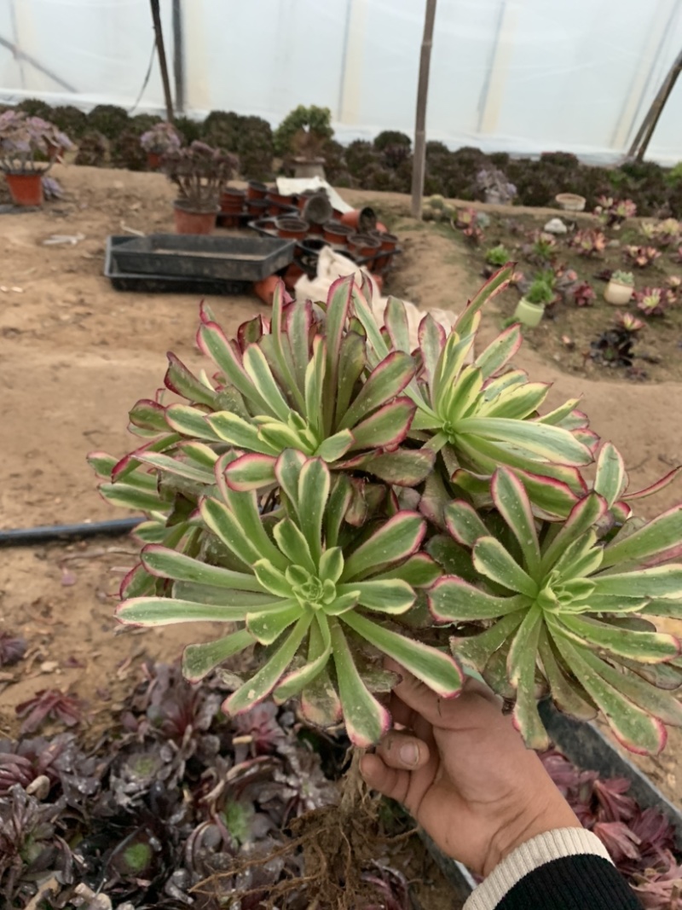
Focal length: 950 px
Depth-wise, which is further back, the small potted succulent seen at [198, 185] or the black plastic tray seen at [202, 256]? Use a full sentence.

Of the small potted succulent seen at [198, 185] and the black plastic tray seen at [202, 256], the one sitting further away is the small potted succulent.

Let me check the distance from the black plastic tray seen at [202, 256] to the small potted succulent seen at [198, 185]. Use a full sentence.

The distance from the black plastic tray seen at [202, 256] to the small potted succulent seen at [198, 185] is 60 cm.

